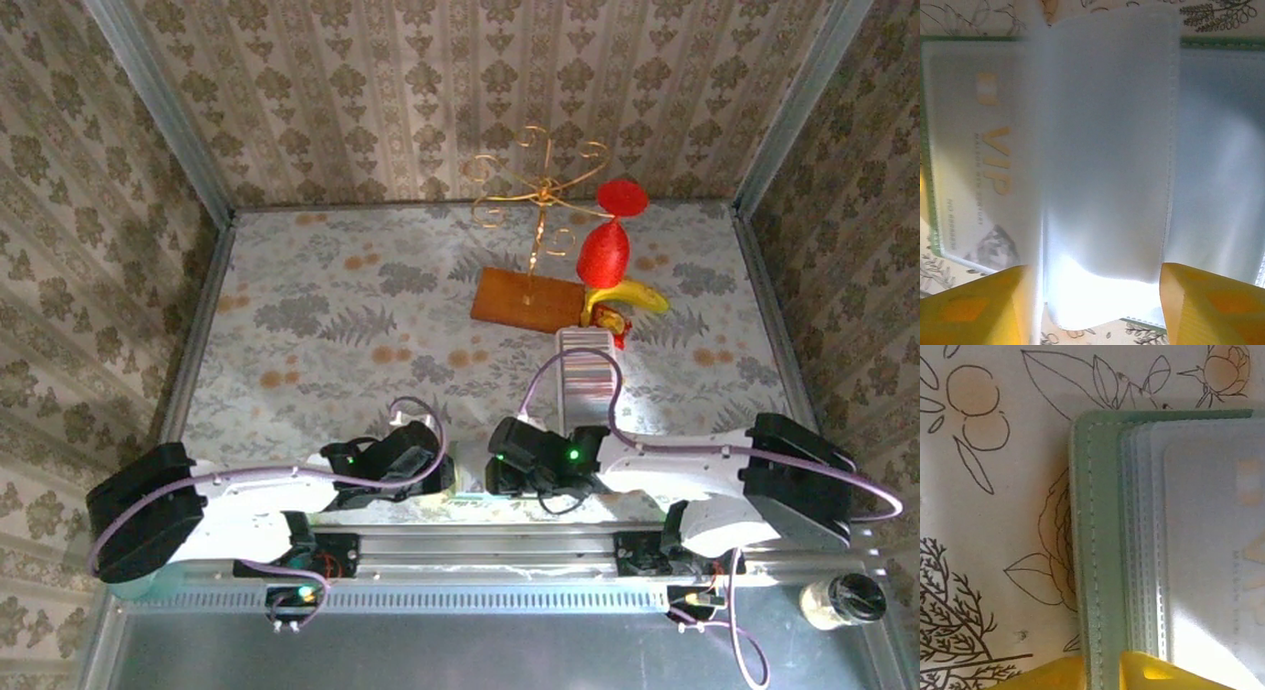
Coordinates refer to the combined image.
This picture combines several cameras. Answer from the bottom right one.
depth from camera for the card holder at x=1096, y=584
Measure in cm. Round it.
Roughly 10 cm from the viewpoint.
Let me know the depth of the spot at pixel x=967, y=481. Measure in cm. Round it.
9 cm from the camera.
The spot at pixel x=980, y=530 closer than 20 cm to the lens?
Yes.
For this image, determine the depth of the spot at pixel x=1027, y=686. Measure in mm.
Its depth is about 77 mm.
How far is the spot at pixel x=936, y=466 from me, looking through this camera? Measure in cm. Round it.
8 cm.
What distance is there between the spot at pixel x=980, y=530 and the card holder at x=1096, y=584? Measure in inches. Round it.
About 1 in apart.
